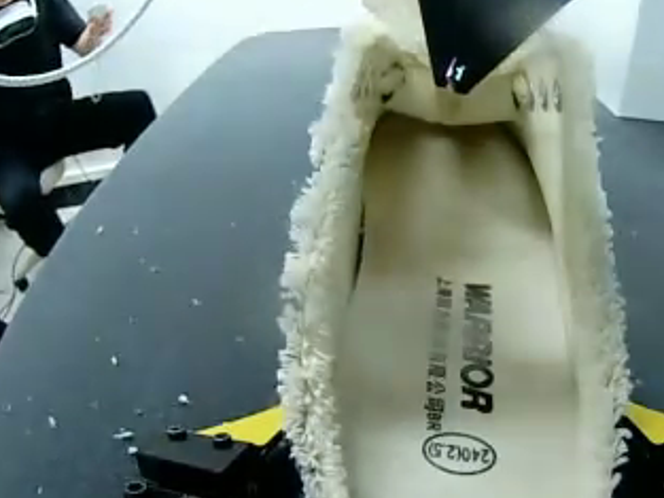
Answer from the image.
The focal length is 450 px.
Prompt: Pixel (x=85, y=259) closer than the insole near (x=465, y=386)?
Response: No.

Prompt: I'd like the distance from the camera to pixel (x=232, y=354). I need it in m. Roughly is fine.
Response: Roughly 0.16 meters.

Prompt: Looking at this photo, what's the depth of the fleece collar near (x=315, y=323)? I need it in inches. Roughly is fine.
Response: 4 inches.

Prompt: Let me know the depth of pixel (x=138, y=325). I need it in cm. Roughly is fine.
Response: The depth is 17 centimeters.

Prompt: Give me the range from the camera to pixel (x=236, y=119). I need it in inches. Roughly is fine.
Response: I'd say 13 inches.

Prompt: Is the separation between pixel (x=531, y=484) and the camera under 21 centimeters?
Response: Yes.

